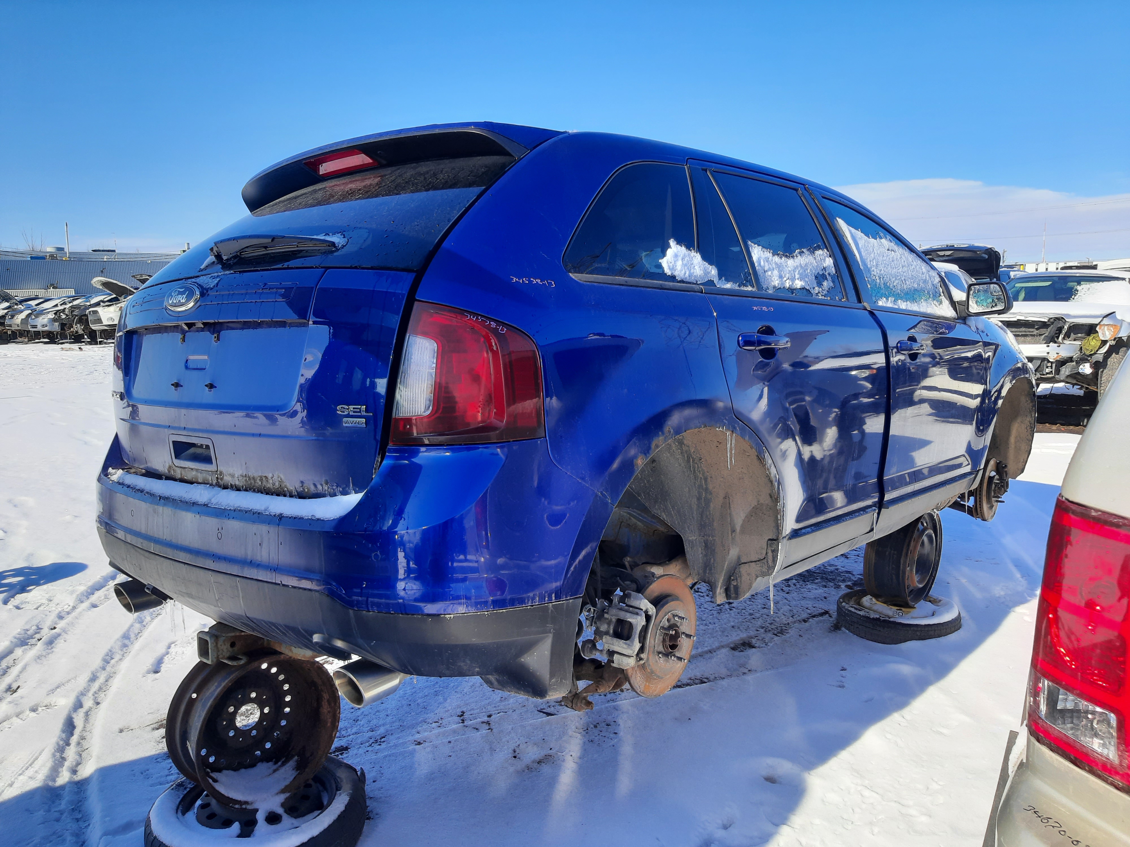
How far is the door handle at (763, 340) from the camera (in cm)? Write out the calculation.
Endpoints: (737, 340), (790, 342)
True size ≈ 14.0 cm
Size in the image = √((790 − 737)² + (342 − 340)²) = 53 px
Focal length ≈ 850 px
Depth = focal length × true size / size in the image = 850 × 14.0 / 53 = 224.5 cm
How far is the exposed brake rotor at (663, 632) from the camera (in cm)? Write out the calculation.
Endpoints: (677, 576), (650, 697)
True size ≈ 32.1 cm
Size in the image = √((677 − 650)² + (697 − 576)²) = 124 px
Depth = focal length × true size / size in the image = 850 × 32.1 / 124 = 220.0 cm
